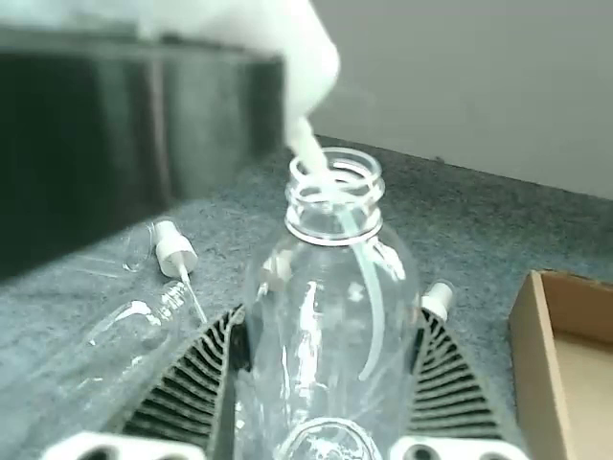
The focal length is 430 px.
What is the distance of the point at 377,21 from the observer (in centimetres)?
38.8

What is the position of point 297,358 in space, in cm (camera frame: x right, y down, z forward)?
(-0.4, 2.8, 9.4)

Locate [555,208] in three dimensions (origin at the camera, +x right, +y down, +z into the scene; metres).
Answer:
(0.214, -0.020, 0.391)

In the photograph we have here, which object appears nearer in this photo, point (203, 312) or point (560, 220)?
point (203, 312)

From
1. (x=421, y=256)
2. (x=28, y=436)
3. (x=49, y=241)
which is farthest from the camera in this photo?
(x=421, y=256)

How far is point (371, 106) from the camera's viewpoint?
43.4cm

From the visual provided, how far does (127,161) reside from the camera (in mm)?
77

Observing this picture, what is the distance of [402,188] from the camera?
1.289 feet

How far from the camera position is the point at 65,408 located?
0.204m

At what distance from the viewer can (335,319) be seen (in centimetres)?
8.9

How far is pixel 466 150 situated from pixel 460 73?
7.6cm

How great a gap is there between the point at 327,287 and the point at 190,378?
33 mm

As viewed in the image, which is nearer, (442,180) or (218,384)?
(218,384)

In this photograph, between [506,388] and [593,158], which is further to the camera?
[593,158]

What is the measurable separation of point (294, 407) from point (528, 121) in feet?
1.265

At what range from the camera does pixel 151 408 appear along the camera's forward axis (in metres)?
0.078

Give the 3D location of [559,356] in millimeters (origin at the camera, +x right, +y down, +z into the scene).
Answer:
(144, 75, 257)

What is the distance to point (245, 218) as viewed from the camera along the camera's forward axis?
0.335 meters

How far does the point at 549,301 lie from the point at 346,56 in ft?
0.925

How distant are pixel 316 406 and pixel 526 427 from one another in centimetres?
16.1

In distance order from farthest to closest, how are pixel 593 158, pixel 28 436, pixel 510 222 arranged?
pixel 593 158
pixel 510 222
pixel 28 436

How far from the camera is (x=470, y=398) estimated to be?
82 mm

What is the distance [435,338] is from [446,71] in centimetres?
35.3
